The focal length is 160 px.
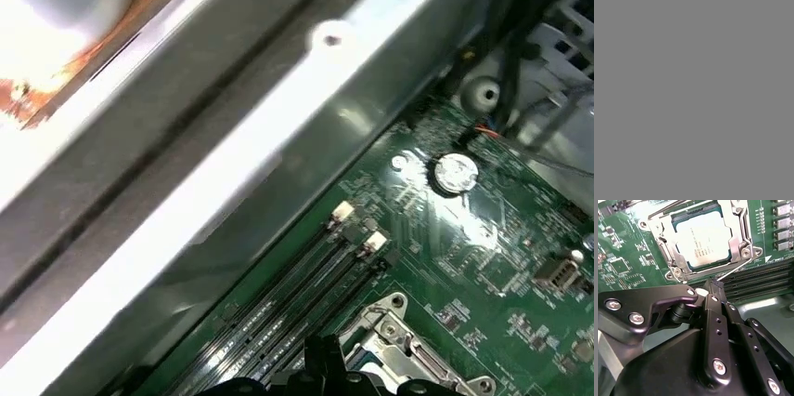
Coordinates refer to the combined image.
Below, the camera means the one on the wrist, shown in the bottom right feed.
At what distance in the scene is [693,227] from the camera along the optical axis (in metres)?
0.136

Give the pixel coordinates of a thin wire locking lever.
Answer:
(734,270)

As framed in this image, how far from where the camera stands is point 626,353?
0.068 m

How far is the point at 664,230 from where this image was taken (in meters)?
0.140

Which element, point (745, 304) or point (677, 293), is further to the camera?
point (745, 304)

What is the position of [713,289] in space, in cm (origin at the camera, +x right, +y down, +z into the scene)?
(1.5, -0.7, 14.0)

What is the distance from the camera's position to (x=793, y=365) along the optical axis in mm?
88

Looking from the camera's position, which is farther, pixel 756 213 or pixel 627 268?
pixel 627 268

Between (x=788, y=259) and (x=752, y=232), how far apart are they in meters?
0.048

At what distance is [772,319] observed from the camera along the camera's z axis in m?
0.176

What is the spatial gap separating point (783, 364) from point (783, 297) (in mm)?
119

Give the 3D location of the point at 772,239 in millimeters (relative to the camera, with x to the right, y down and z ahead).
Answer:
(71, -55, 147)

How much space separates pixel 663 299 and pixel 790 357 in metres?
0.084

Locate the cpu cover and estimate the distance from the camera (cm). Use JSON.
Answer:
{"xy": [736, 234], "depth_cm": 14.0}

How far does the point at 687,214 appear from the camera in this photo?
13.2cm

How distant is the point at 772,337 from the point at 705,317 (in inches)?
2.08

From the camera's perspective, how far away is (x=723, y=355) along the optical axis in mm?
70

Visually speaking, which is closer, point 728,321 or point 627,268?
point 728,321

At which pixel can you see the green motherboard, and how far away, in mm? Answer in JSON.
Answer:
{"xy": [619, 249], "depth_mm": 159}

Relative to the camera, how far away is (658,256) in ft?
0.532
